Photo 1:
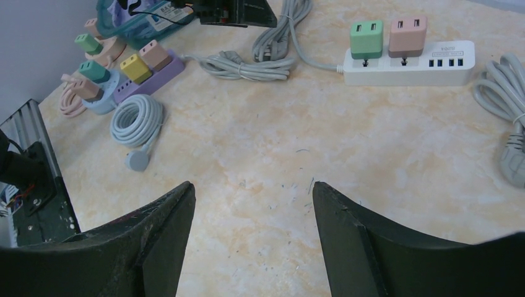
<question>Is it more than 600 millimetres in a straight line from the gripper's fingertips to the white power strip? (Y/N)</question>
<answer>N</answer>
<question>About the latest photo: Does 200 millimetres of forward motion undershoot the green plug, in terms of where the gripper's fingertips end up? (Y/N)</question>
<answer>Y</answer>
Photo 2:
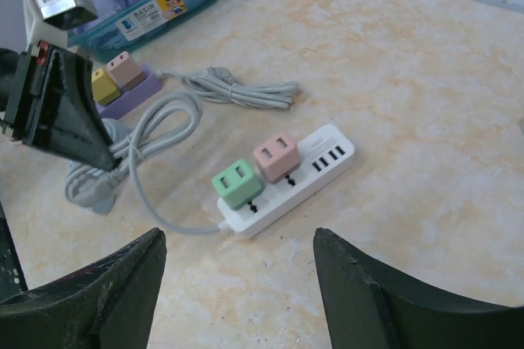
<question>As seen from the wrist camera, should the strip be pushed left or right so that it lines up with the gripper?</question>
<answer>Left</answer>
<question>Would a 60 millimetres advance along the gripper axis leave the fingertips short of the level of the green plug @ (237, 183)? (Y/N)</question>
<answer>Y</answer>
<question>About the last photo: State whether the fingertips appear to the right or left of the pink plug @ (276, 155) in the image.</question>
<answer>Left</answer>
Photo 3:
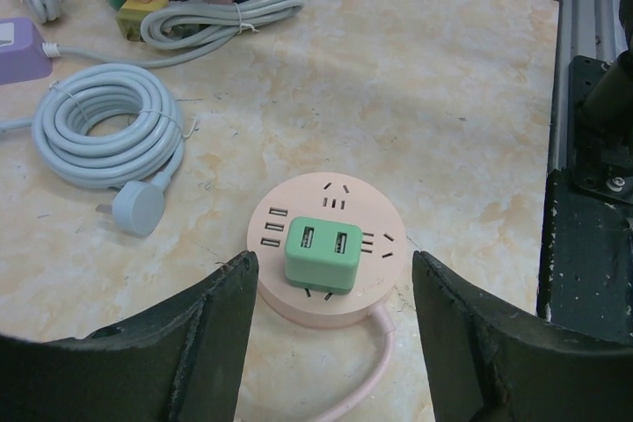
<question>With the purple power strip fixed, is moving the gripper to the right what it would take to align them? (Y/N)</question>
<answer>N</answer>
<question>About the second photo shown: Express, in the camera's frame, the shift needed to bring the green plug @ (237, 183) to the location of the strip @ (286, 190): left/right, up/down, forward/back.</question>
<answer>Right by 51 millimetres, down by 7 millimetres and forward by 42 millimetres</answer>
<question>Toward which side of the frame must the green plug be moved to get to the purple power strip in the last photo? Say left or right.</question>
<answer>Left</answer>
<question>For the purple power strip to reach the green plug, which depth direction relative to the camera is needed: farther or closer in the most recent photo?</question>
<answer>Closer</answer>
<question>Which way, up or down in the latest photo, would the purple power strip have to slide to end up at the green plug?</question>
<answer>Down</answer>
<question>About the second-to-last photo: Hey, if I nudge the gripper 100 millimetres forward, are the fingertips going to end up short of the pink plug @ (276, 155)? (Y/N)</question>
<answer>Y</answer>
